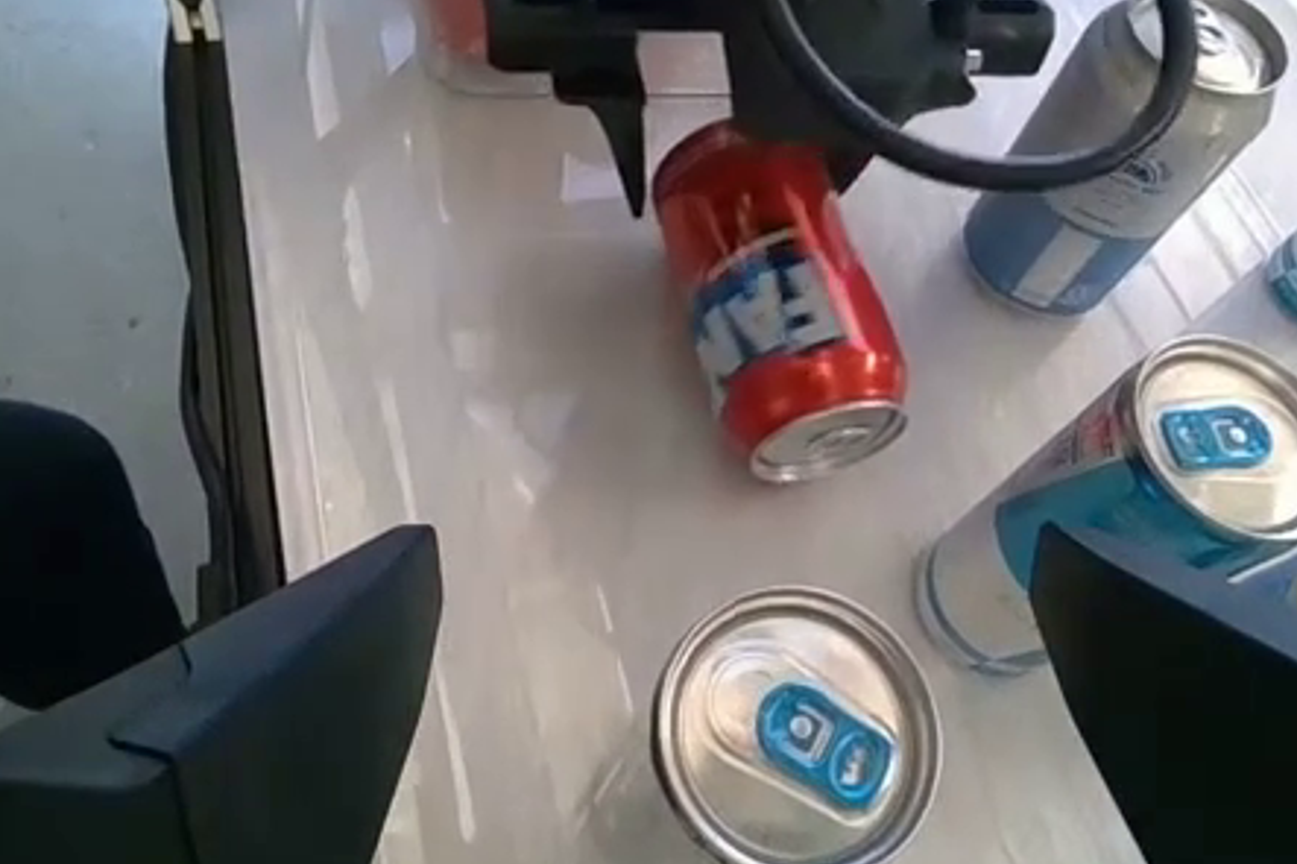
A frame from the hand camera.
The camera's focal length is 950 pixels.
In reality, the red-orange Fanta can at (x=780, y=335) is 5.8 cm wide.
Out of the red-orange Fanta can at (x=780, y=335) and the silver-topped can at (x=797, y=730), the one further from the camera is the red-orange Fanta can.
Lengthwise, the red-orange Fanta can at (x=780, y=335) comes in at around 12.3 cm.
